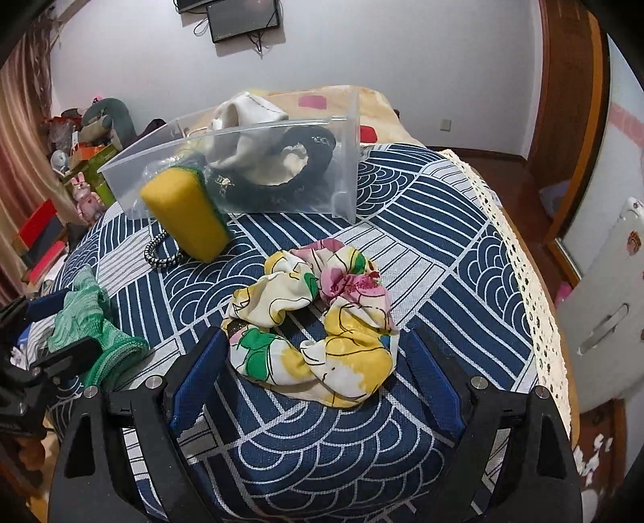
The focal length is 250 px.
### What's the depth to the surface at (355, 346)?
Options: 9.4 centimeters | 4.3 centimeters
9.4 centimeters

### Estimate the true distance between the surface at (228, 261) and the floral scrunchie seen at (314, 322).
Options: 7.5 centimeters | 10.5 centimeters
7.5 centimeters

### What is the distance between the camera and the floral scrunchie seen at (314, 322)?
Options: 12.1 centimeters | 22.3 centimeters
12.1 centimeters

